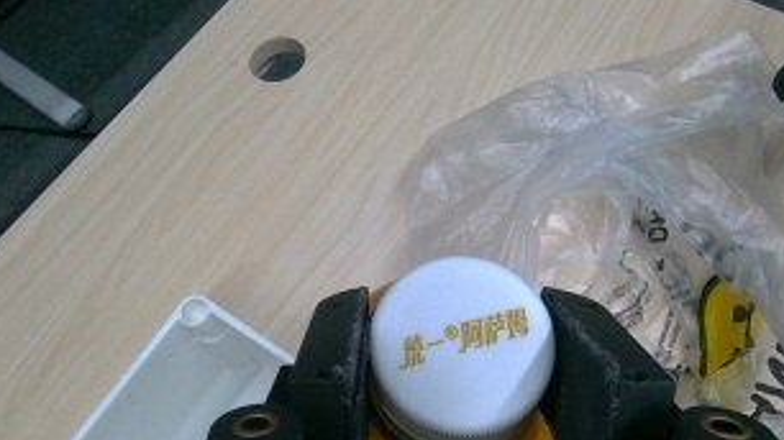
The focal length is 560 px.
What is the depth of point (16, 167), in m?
1.341
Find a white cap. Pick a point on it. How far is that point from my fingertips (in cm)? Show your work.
Where the fingertips would meet: at (454, 336), depth ≈ 11.4 cm
White cap: at (462, 338), depth ≈ 9.2 cm
Forward = object depth - fingertip depth = 9.2 - 11.4 = -2.2 cm
Right of the fingertips ≈ -0.1 cm
Down from the fingertips ≈ -0.1 cm
Distance = sqrt(forward^2 + right^2 + down^2) = sqrt((-2.2)^2 + (-0.1)^2 + (-0.1)^2) = 2.2 cm
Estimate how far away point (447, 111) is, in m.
0.444
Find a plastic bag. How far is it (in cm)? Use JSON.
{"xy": [590, 182], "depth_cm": 37.5}
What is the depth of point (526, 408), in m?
0.090
